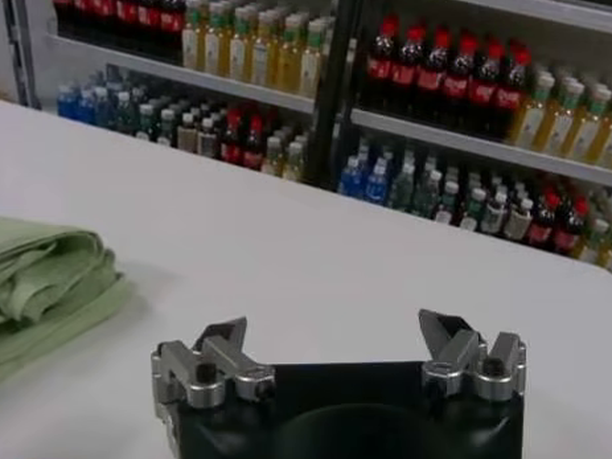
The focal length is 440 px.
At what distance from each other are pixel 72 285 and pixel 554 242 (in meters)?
1.257

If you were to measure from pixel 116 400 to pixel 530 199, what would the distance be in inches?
50.00

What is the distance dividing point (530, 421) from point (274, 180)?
1.315 feet

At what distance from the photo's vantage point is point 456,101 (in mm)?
1165

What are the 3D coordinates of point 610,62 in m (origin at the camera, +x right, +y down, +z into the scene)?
(0.936, -0.512, 1.299)

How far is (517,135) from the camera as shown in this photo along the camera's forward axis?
1.154 metres

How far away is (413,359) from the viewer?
35.6 centimetres

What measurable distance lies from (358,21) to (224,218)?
31.20 inches

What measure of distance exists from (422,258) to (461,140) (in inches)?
31.00

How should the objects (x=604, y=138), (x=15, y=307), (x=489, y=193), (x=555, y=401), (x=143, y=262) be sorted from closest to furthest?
(x=15, y=307)
(x=555, y=401)
(x=143, y=262)
(x=604, y=138)
(x=489, y=193)

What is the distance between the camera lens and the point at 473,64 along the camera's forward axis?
3.735ft

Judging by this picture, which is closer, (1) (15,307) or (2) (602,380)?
(1) (15,307)

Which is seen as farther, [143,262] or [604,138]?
[604,138]

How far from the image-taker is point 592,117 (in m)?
1.085

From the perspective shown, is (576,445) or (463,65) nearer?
(576,445)

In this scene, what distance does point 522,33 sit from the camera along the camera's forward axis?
4.291ft

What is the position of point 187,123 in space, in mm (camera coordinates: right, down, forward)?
(-371, -331, 1389)

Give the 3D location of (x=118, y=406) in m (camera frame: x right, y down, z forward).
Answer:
(-0.119, 0.113, 0.282)

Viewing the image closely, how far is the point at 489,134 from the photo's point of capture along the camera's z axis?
1186 millimetres

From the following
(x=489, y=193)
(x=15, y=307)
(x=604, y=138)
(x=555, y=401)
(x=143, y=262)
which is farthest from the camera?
(x=489, y=193)

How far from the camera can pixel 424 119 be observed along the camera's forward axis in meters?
1.212

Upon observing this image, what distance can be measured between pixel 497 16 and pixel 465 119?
384 mm

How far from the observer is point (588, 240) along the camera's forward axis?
1188 mm
